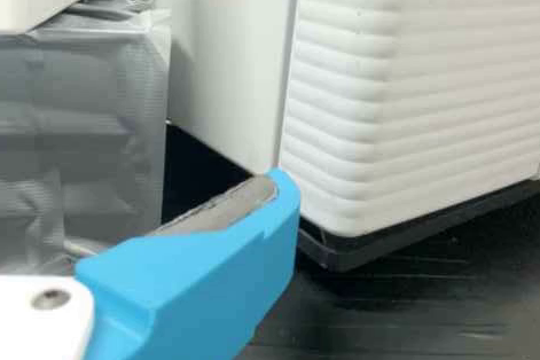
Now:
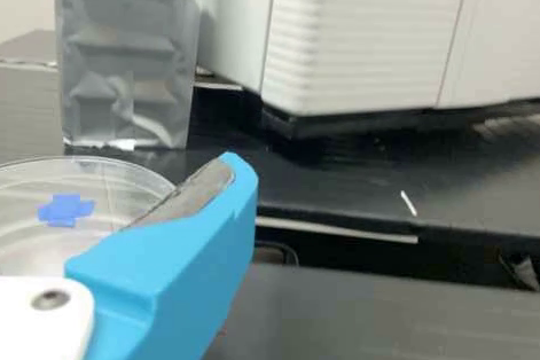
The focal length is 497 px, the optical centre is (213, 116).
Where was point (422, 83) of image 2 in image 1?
[522, 152]
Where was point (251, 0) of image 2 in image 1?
[250, 37]
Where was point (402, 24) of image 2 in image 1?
[507, 72]
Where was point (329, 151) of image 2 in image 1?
[379, 260]
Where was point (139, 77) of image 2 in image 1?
[70, 179]
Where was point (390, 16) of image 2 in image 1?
[491, 62]
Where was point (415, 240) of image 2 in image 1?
out of view
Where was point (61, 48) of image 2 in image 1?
out of view
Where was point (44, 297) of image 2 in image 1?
on the gripper
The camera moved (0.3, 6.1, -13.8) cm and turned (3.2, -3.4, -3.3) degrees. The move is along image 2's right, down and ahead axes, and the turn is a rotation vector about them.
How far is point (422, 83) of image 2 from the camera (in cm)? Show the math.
In image 1: (522, 152)
Lens distortion: small
With the camera's turn undone = (522, 152) rotated by (-3.2, 3.4, 3.3) degrees = (563, 202)
Disparity in x = 563 - 422 = 141 px
Pixels from centre = 563 - 213 = 350 px
Depth = (focal length × move right - pixels from centre × move ahead) / disparity = (497 × 0.3 - 350 × (-13.8)) / 141 = (149.1 - (-4830)) / 141 = 4979.1 / 141 = 35.3 cm
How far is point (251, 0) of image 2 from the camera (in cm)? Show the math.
In image 1: (250, 37)
Lens distortion: small
With the camera's turn undone = (250, 37) rotated by (-3.2, 3.4, 3.3) degrees = (283, 68)
Disparity in y = 68 - 0 = 68 px
Pixels from centre = 68 - 116 = -48 px
Depth = (focal length × move down - pixels from centre × move ahead) / disparity = (497 × 6.1 - (-48) × (-13.8)) / 68 = (3031.7 - 662.4) / 68 = 2369.3 / 68 = 34.8 cm
